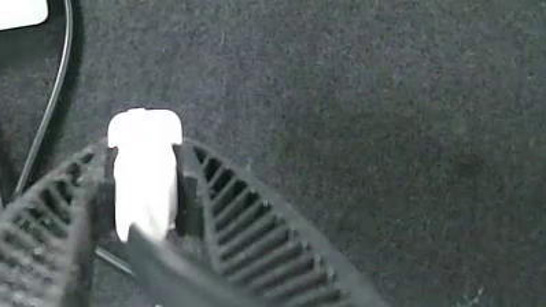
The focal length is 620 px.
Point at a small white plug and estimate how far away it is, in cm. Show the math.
Pixel: (146, 136)
Opposite edges: (114, 176), (176, 171)
Apparent size = √((176 - 114)² + (176 - 171)²) = 62 px
Real size ≈ 1.3 cm
Distance = focal length × real size / apparent size = 620 × 1.3 / 62 = 13.0 cm
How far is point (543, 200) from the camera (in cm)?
16.9
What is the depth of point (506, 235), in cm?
16.8
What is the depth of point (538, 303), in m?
0.163
